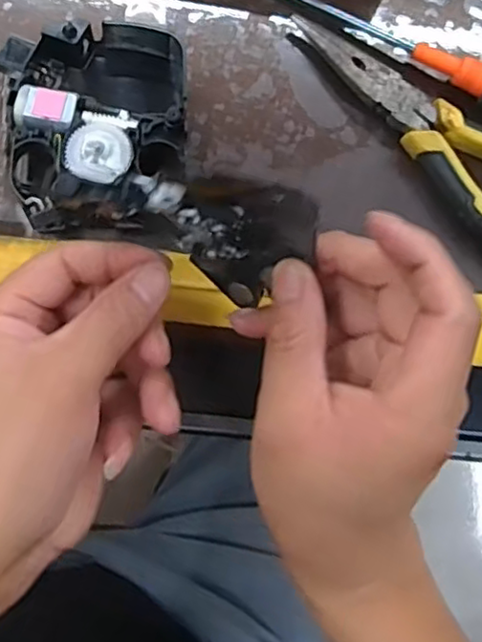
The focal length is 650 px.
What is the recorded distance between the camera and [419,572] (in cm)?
30.4

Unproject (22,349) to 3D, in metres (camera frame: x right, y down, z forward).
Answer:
(-0.084, 0.009, 0.248)

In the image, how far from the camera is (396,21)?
1.165 ft

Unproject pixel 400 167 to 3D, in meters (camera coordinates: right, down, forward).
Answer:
(0.084, -0.083, 0.342)

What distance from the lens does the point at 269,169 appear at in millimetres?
334

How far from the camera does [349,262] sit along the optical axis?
0.869 feet

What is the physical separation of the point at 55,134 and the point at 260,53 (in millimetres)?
126

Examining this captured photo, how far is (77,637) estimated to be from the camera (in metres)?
0.43

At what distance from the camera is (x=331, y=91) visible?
34.7cm

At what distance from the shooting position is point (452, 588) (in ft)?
3.97

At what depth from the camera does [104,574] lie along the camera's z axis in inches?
18.55

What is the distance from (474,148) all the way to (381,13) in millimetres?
97

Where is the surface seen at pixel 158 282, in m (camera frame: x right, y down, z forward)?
(-0.034, -0.018, 0.268)

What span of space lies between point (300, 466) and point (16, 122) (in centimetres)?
20.1

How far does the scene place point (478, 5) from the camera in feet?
1.19
